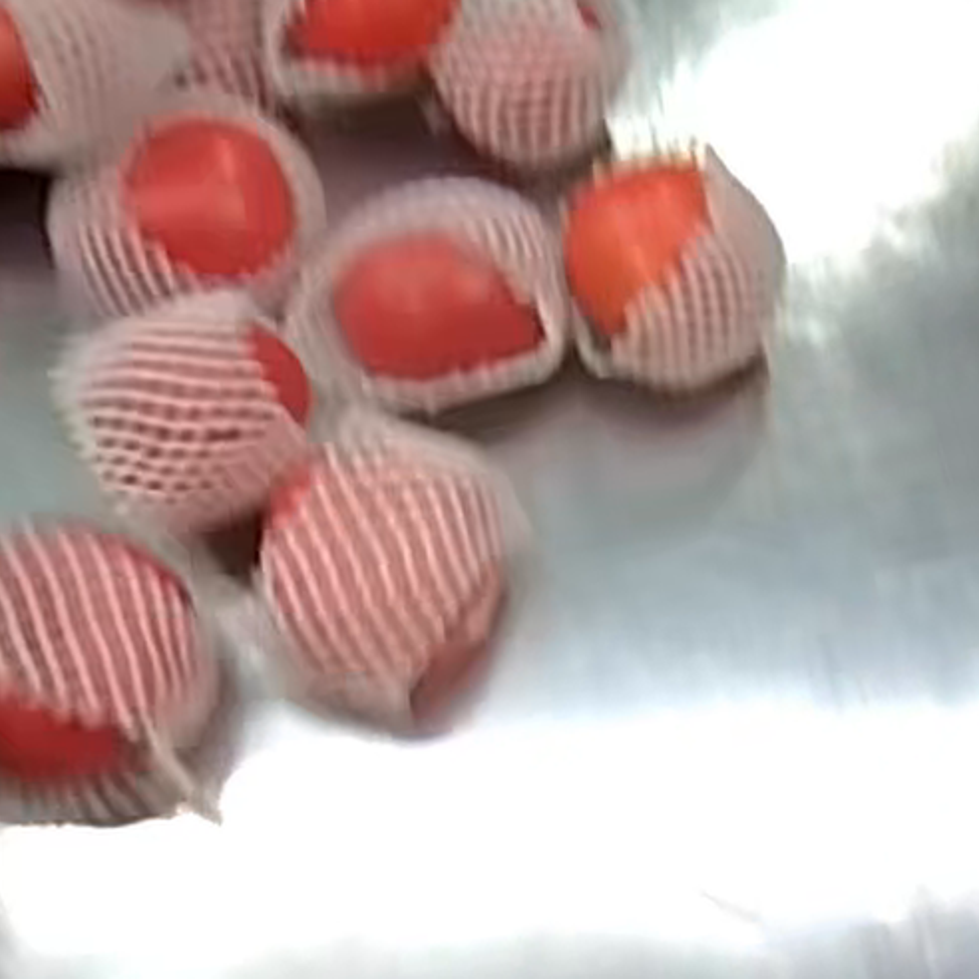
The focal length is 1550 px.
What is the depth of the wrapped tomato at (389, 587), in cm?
53.6
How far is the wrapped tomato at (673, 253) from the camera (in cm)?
59.1
